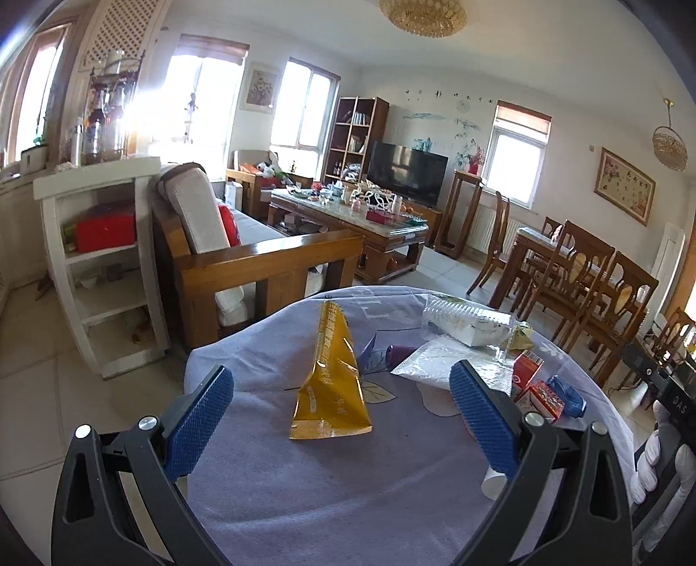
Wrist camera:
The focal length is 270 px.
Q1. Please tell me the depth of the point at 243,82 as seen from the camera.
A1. 2.54 m

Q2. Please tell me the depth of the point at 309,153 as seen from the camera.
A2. 4.02 m

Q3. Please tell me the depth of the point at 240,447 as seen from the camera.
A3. 0.17 m

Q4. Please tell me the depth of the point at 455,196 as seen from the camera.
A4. 3.13 m

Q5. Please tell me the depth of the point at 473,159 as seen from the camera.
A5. 2.79 m

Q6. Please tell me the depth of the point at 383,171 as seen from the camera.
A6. 3.73 m

